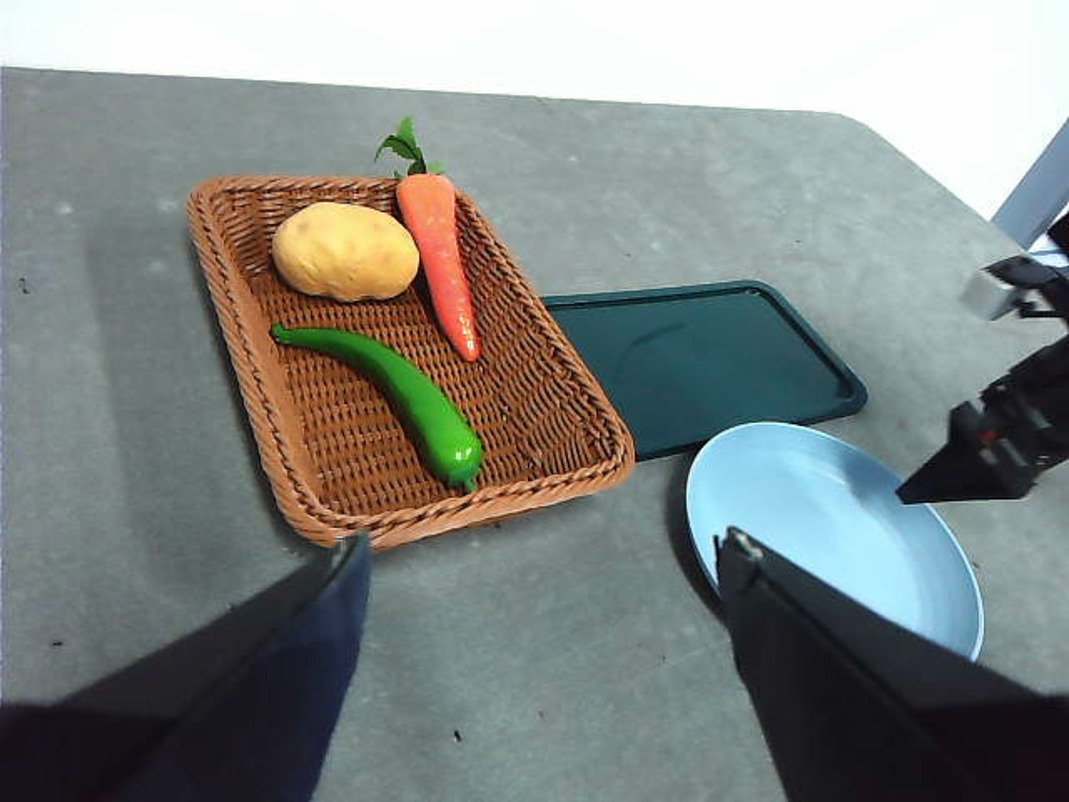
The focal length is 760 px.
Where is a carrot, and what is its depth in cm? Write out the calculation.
Location: (425, 191)
Edge pixels: (398, 128), (477, 335)
Apparent size = sqrt((477 - 398)^2 + (335 - 128)^2) = 222 px
Real size: about 15.7 cm
Distance from the camera = focal length * real size / apparent size = 760 * 15.7 / 222 = 53.7 cm
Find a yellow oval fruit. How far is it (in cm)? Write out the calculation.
Location: (346, 251)
Edge pixels: (273, 251), (416, 251)
Apparent size = 416 - 273 = 143 px
Real size: about 8.9 cm
Distance from the camera = focal length * real size / apparent size = 760 * 8.9 / 143 = 47.3 cm
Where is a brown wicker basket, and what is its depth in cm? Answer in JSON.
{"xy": [343, 466], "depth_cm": 42.2}
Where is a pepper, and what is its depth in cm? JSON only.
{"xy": [446, 443], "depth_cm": 41.8}
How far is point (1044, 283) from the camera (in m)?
0.41
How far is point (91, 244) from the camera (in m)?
0.50
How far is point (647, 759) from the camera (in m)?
0.37
